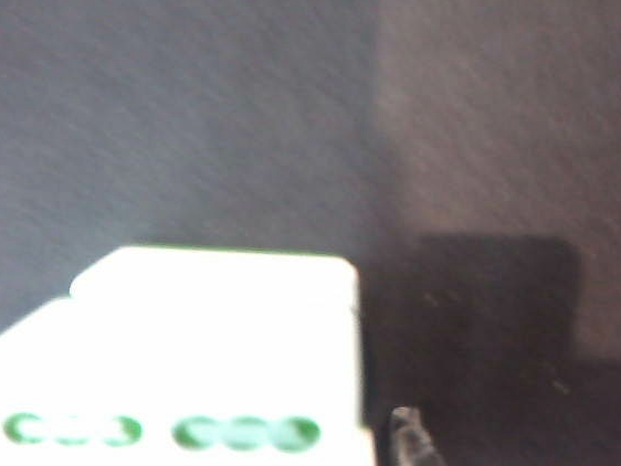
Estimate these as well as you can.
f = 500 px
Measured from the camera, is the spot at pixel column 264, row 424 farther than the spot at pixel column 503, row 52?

No.

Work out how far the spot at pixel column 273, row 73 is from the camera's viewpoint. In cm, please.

9.1

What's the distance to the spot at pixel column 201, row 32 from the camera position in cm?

9.1

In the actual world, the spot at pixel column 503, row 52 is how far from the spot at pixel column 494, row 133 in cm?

1.4

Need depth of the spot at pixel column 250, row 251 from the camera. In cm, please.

10.0

